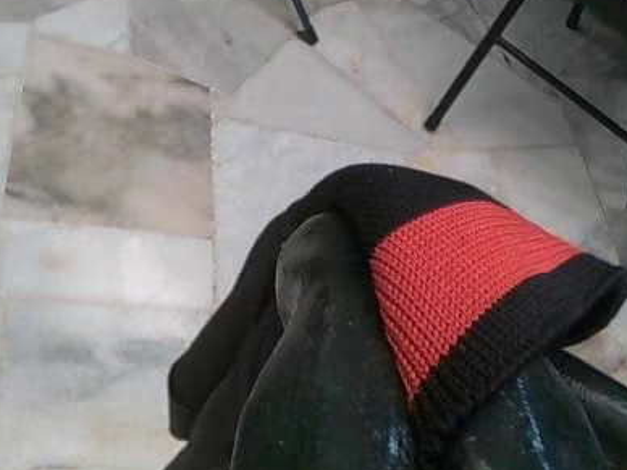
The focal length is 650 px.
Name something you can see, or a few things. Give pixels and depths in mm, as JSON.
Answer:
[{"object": "garment", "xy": [466, 280], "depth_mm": 67}]

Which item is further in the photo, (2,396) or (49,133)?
(49,133)

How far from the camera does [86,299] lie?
89.2 centimetres

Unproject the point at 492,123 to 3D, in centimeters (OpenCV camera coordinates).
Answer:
(31.1, -19.1, 111.0)

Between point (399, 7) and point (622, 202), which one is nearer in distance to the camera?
point (622, 202)

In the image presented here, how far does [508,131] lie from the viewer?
3.622 feet

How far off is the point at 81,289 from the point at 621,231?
82.7 centimetres

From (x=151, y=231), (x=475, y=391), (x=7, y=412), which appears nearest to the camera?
(x=475, y=391)

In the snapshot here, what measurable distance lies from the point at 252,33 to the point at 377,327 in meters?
1.158

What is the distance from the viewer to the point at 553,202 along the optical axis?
40.98 inches

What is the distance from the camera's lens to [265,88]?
1.098m

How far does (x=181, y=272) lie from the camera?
0.924 m

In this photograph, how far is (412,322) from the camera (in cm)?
6.4

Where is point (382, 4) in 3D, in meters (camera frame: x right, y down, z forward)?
(0.132, -0.436, 1.218)

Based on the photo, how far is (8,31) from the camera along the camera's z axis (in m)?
1.107

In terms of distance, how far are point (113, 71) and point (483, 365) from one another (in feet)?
3.673

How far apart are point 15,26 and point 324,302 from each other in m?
1.218

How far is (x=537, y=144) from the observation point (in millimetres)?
1096
